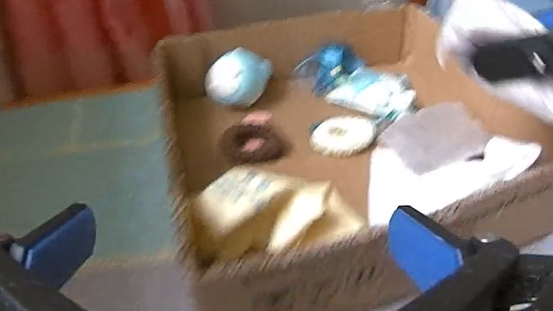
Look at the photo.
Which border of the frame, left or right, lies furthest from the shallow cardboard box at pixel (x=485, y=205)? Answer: left
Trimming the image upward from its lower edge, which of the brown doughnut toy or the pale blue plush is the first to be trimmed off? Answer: the brown doughnut toy
